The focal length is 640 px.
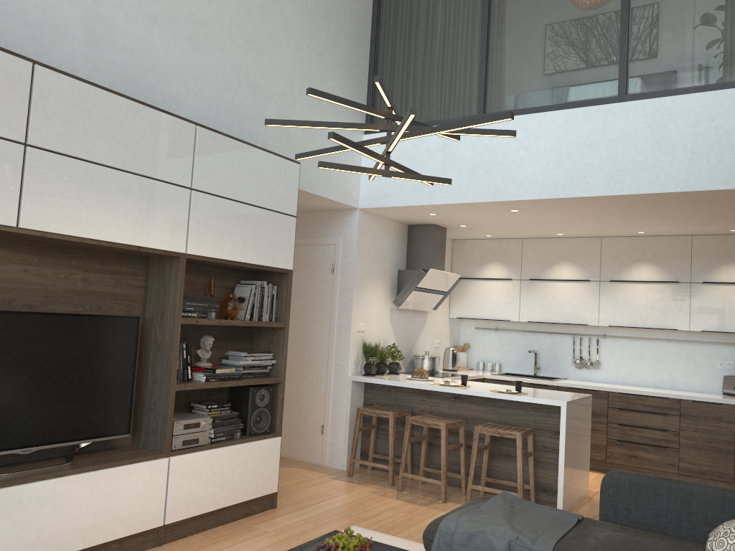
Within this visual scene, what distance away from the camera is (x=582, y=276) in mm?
6824

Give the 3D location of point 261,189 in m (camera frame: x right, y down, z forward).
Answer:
(-0.72, -0.58, 4.31)

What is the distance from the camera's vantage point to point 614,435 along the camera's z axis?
6257mm

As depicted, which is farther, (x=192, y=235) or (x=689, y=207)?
(x=689, y=207)

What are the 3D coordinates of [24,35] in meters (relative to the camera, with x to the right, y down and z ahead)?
(-1.77, -1.24, 3.29)

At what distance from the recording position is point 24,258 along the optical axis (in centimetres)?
329

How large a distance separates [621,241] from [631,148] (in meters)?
2.16

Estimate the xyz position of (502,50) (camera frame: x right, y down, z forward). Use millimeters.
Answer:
(1138, -1892, 5352)

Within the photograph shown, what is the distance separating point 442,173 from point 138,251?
9.30 feet

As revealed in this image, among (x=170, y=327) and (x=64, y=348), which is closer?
(x=64, y=348)

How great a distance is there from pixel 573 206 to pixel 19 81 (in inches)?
159

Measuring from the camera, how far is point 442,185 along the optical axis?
5490mm

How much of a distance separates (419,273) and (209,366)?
2.69m

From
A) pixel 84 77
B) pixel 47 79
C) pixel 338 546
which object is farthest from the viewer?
pixel 84 77

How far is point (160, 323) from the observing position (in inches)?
150

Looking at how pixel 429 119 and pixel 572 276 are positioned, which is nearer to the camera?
pixel 429 119

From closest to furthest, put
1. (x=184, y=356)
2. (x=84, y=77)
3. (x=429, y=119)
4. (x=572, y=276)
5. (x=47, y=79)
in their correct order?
1. (x=47, y=79)
2. (x=84, y=77)
3. (x=184, y=356)
4. (x=429, y=119)
5. (x=572, y=276)

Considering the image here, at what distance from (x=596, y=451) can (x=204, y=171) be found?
474 cm

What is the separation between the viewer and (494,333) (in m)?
7.63

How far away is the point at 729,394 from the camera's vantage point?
6133 mm

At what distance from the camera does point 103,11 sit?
367cm

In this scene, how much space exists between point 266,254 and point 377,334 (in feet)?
7.11

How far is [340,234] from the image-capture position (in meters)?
6.02
